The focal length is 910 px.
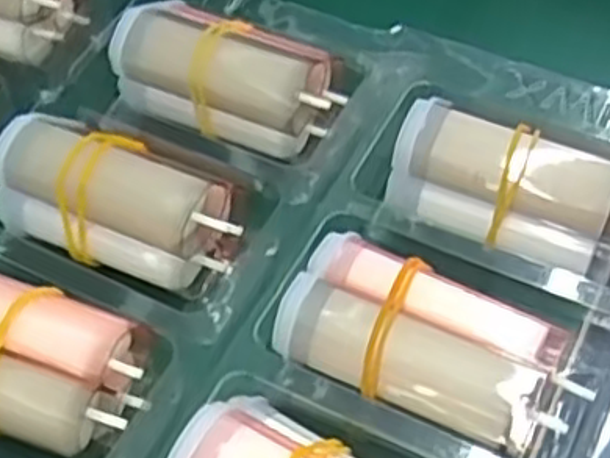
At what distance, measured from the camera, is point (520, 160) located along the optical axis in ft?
0.805

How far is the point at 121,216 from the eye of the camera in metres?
0.244

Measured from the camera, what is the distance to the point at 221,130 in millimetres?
276

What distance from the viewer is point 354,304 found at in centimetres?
22.0

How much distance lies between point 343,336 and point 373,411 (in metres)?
0.019

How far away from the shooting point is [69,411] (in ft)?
0.704

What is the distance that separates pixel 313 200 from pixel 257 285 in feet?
0.108

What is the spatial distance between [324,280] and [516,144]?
67 mm

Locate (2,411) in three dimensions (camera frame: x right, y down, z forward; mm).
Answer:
(-71, 43, 219)

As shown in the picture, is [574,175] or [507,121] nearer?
[574,175]

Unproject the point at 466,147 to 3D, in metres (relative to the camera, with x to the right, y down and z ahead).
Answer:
(0.043, -0.022, 0.242)

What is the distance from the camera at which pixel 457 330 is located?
213 millimetres

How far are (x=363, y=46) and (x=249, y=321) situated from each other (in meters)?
0.090

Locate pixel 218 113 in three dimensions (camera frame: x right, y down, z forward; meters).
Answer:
(-0.026, -0.034, 0.271)

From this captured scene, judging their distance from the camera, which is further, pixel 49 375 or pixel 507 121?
pixel 507 121

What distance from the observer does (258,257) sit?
267mm

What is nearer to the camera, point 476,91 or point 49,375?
point 49,375

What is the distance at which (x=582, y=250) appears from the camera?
0.778 feet

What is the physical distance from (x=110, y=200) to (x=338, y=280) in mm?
67

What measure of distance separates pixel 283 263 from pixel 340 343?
53 millimetres

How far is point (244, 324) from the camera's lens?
25.7 cm
